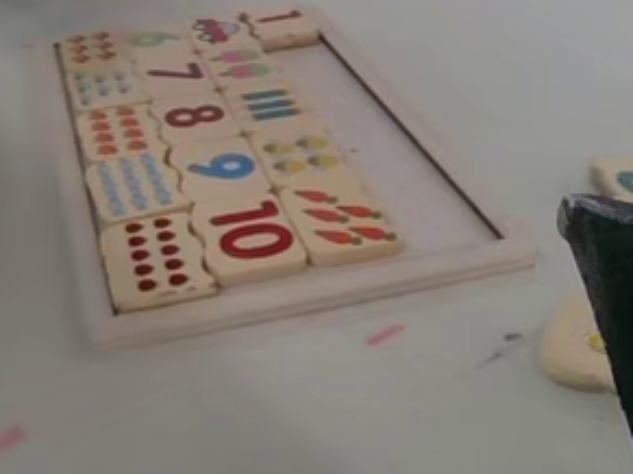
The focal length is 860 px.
Q1. I want to know how far pixel (72, 383) is from the camera. Use a full sentence.
A1. Pixel (72, 383) appears at a camera distance of 20.6 cm.

Q2. Which one is closer to the lens, pixel (368, 66) or pixel (407, 366), in this image? Use a full sentence.
A2. Depth-wise, of pixel (368, 66) and pixel (407, 366), the nearer is pixel (407, 366).

Q3. Estimate how far pixel (72, 383) lies from pixel (407, 366) in the physical scene. Use a full sentence.
A3. A straight line from pixel (407, 366) to pixel (72, 383) would be 8.2 cm long.

Q4. Judging from the image, how far is pixel (368, 66) from pixel (268, 211)? Use a full sentence.
A4. Pixel (268, 211) lies at a distance from pixel (368, 66) of about 11.0 cm.

Q5. Can you tell how far pixel (272, 257) is from the camera? Use a full sentence.
A5. The depth at pixel (272, 257) is 24.0 cm.

Q6. Of the two, pixel (268, 211) and pixel (592, 227), which one is farther back? Use a full sentence.
A6. Between pixel (268, 211) and pixel (592, 227), the more distant from the lens is pixel (268, 211).

